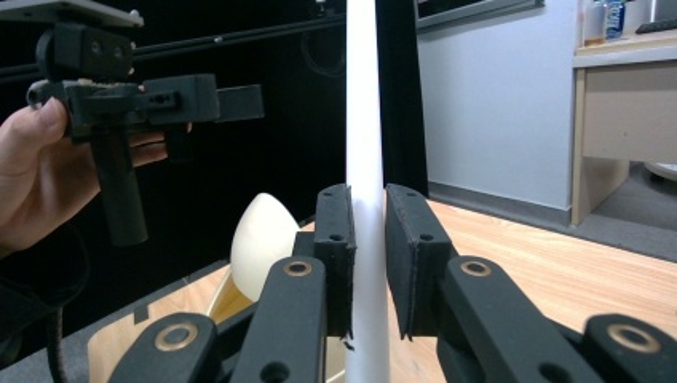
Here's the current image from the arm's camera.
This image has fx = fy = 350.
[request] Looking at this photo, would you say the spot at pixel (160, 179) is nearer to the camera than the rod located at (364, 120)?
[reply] no
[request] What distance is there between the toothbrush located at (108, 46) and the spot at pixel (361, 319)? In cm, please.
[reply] no toothbrush in this image
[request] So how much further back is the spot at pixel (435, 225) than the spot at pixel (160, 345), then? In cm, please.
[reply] 2.8
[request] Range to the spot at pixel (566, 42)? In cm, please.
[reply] 127.9
